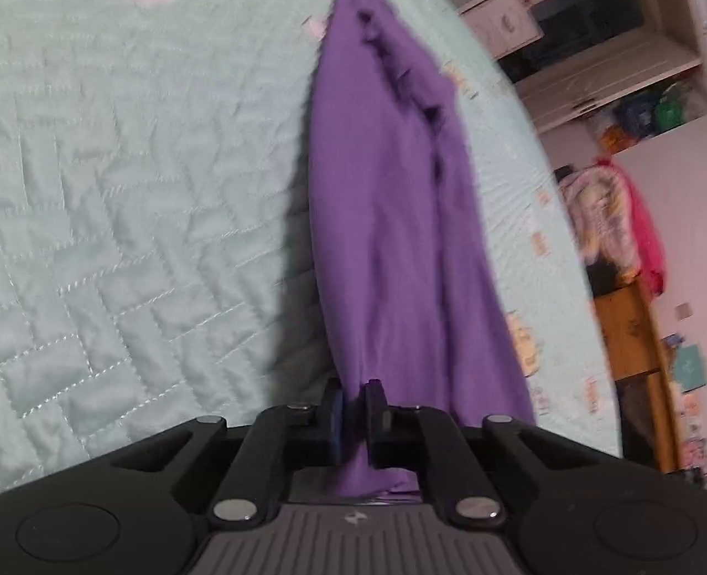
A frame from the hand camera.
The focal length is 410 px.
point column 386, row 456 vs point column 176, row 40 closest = point column 386, row 456
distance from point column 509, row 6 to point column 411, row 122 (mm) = 2359
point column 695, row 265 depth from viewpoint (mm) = 1765
